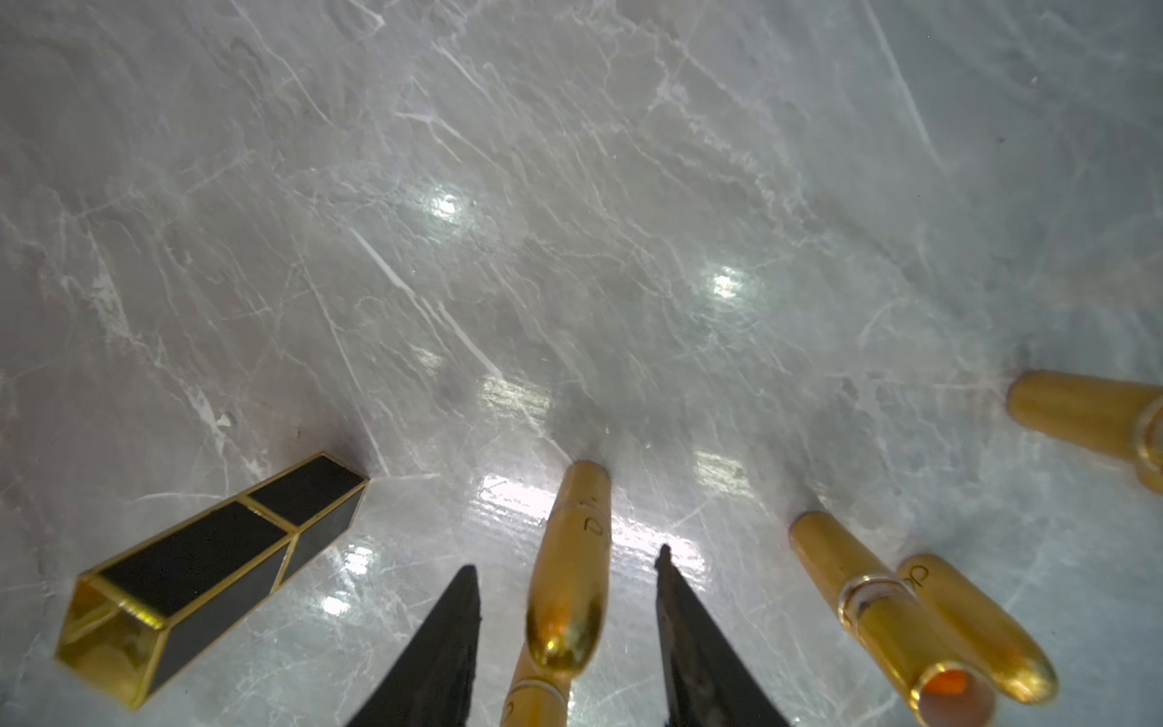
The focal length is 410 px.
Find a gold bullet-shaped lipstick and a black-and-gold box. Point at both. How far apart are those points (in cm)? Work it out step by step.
Gold bullet-shaped lipstick: at (571, 571), depth ~ 9.1 cm
Black-and-gold box: at (163, 597), depth ~ 9.2 cm
Gap in the image plane ~ 9.3 cm
Depth gap = 9.2 - 9.1 = 0.1 cm
Distance = sqrt(gap in the image plane**2 + depth gap**2) = sqrt(9.3**2 + 0.1**2) = 9.3 cm
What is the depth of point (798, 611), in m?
0.146
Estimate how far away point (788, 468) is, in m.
0.140
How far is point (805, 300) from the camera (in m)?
0.134
